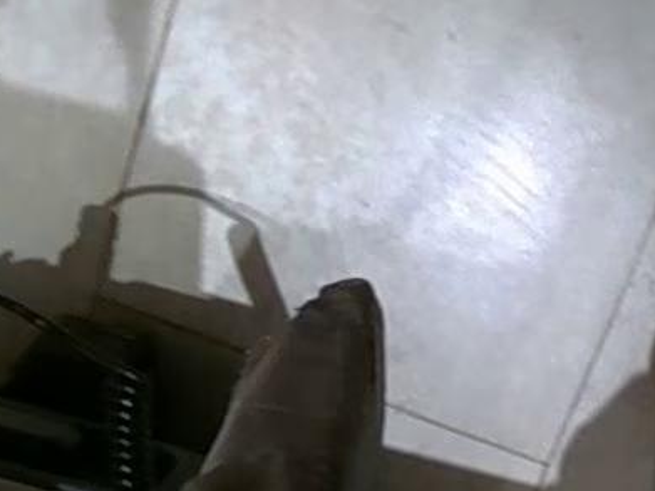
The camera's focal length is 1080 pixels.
<question>Find the distance between the surface at 557,327 and the surface at 99,87. [inches] Return JSON.</question>
<answer>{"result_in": 13.4}</answer>
<question>I need the actual distance from the surface at 81,235 to the surface at 582,322, not the on-screen one. [inches] Return JSON.</question>
<answer>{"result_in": 13.7}</answer>
<question>Taking 14 in as the threshold, is the surface at 89,24 beyond it from the camera? Return JSON.</question>
<answer>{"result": true}</answer>
<question>How far are the surface at 89,24 and the surface at 15,113 from each other in inches? Return JSON.</question>
<answer>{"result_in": 3.2}</answer>
<question>How far does the surface at 15,113 lie from the point of view of this shot in inches? Return JSON.</question>
<answer>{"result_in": 30.4}</answer>
<question>What's the depth of the surface at 557,327 in this frame in inches? Return JSON.</question>
<answer>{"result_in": 28.5}</answer>
<question>Give the depth of the surface at 543,49 relative to the camera. [inches] Return JSON.</question>
<answer>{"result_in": 27.1}</answer>
